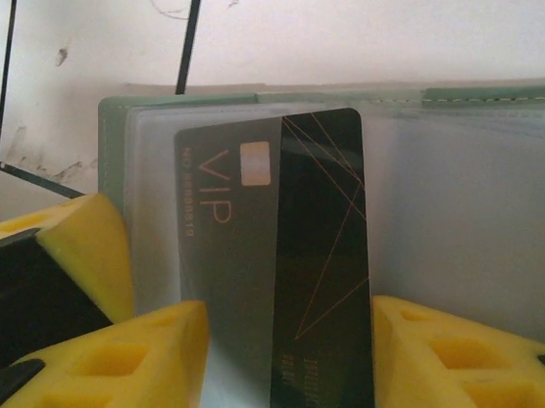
Question: Say whether the green holder located at (160,100) is less than 20 centimeters from the pincer tips. Write 1 for yes and 0 for no.
Answer: 1

